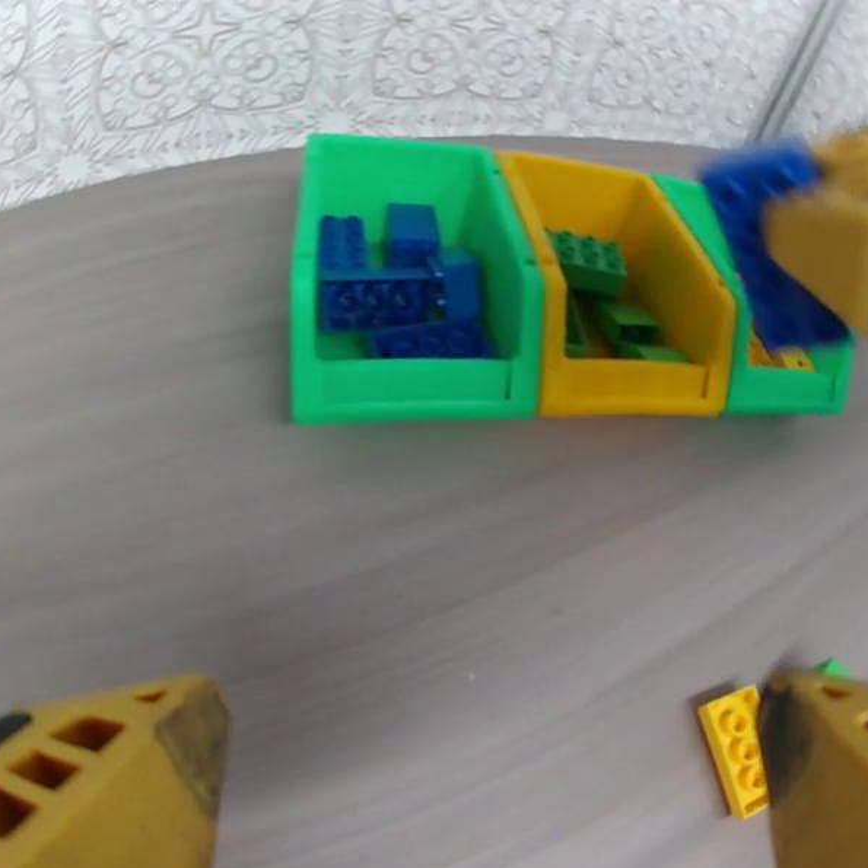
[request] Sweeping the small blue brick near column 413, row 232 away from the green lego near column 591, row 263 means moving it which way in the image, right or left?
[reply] left
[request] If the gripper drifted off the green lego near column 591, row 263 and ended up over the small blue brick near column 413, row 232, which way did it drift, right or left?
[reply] left
